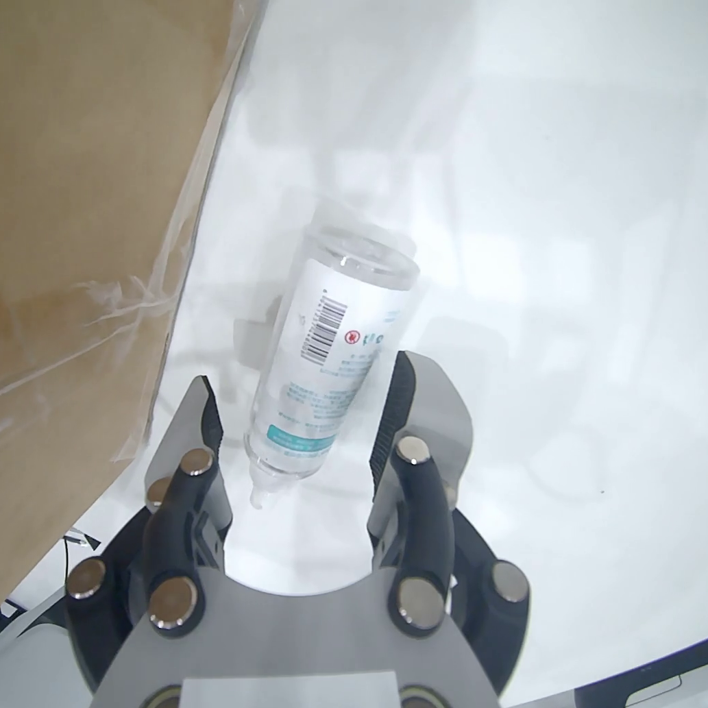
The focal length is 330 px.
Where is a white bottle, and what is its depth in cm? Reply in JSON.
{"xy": [347, 290], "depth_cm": 9.8}
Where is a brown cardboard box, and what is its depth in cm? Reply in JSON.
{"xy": [46, 134], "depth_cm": 6.0}
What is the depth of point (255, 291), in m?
0.148
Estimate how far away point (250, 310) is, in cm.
15.3
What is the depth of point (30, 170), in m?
0.061
